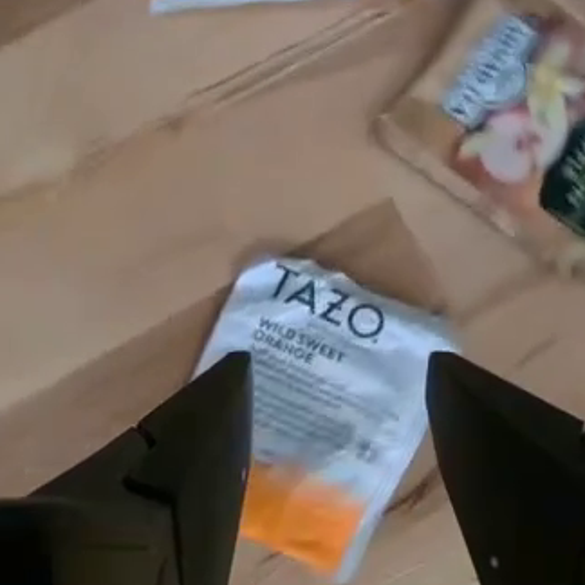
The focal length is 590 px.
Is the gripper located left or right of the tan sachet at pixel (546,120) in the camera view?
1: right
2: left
2
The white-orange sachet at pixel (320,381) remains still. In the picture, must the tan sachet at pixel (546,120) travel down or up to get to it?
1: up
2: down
2
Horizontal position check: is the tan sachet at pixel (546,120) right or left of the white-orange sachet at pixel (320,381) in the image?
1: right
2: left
1
